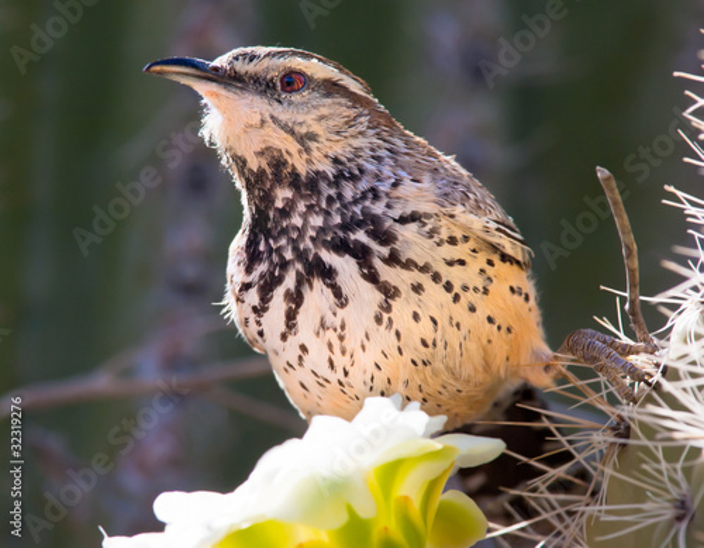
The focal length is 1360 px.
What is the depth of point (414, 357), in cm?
30.6
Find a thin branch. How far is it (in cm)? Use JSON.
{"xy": [627, 257], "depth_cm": 25.8}
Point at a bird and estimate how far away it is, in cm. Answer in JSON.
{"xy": [363, 245], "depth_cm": 30.5}
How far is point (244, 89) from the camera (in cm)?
30.7
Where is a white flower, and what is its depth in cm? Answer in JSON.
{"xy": [340, 489], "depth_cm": 21.4}
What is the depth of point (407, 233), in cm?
30.6
